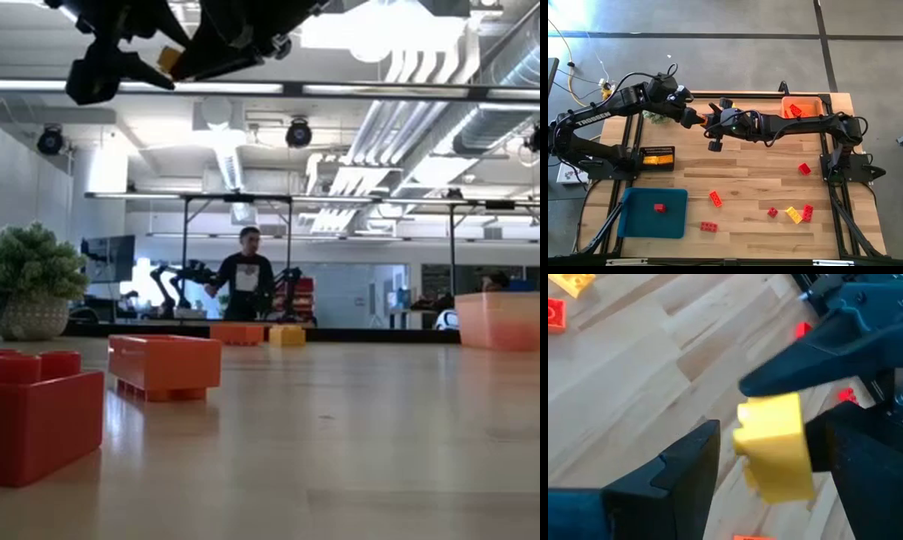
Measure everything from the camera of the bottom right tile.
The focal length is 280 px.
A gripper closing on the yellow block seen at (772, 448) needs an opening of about 2 centimeters.
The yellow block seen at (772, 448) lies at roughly 9 centimeters from the camera.
